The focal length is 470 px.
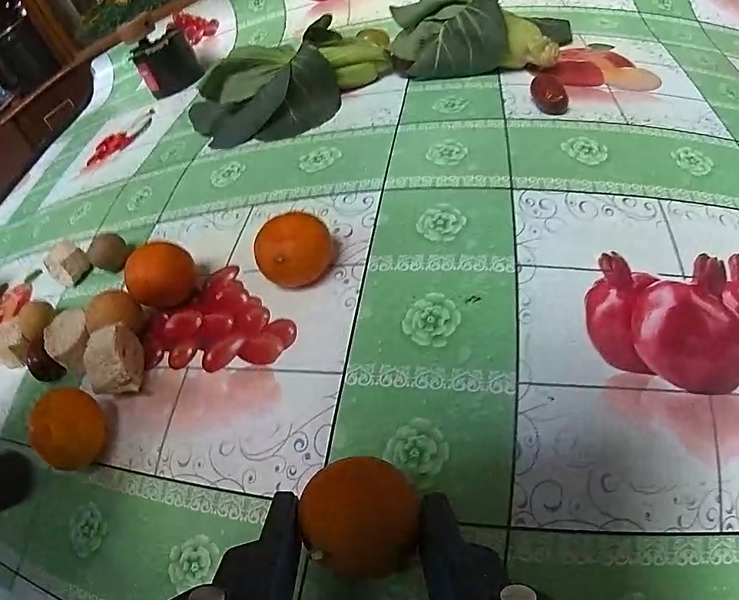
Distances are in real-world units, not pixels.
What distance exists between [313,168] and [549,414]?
0.173 metres

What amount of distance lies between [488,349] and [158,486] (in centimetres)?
12.9

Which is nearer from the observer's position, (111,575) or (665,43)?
(111,575)

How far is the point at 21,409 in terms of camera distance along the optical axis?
200mm

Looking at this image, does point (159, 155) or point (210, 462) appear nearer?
point (210, 462)

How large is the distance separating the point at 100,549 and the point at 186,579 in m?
0.044

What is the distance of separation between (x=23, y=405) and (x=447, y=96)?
29.8cm

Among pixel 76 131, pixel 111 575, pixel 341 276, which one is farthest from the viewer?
pixel 76 131

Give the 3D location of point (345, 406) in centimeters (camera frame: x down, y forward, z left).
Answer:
(3.5, 15.4, 0.8)

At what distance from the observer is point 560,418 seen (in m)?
0.134

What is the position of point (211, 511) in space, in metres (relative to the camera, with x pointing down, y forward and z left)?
(0.070, 0.142, 0.054)

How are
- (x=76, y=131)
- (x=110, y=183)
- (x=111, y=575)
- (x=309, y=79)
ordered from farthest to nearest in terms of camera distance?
1. (x=76, y=131)
2. (x=110, y=183)
3. (x=309, y=79)
4. (x=111, y=575)

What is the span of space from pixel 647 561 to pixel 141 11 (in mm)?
1463

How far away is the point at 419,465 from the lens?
136 mm

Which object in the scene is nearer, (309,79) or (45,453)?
(45,453)

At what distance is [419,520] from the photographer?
0.101 m

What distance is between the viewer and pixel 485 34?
0.249m

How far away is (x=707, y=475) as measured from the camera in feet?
0.361

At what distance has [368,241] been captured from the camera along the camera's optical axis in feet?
0.654

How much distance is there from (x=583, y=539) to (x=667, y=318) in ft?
0.278

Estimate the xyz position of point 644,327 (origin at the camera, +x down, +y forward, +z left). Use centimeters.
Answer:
(0.6, 14.6, -9.6)

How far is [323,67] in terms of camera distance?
0.277 metres

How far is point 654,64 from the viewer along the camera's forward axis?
10.27 inches
